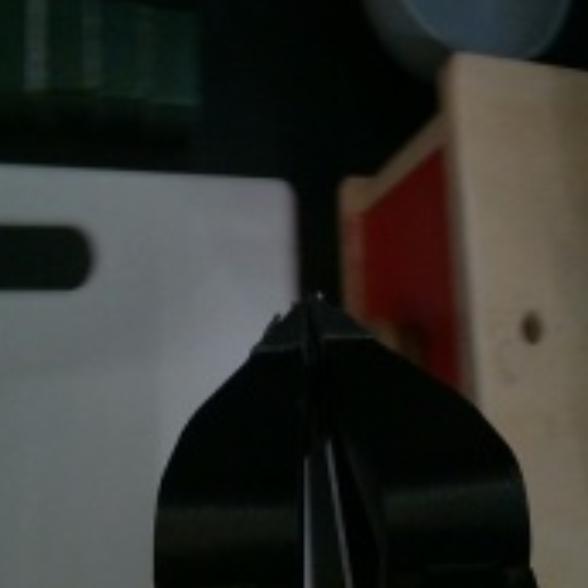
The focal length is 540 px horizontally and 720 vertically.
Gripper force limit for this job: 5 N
Is pixel [268, 374] nearer the camera than the white board at [87, 408], or is it the reverse?
pixel [268, 374]

Depth-wise, pixel [179, 535] or pixel [63, 524]: which comes first?
pixel [179, 535]

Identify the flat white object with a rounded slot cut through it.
It looks like a cutting board with a handle hole.

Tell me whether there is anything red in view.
Yes, there is a red surface in view.

Out of pixel [8, 517] and pixel [271, 32], which one is the farther away?
pixel [271, 32]

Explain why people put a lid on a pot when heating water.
A lid traps heat and steam, so the water boils sooner.

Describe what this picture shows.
A dark gripper points at a black surface between a white board with a slot in it and a pale wooden object with a red interior, with a rounded bluish-grey object and something green behind them.

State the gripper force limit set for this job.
5 N

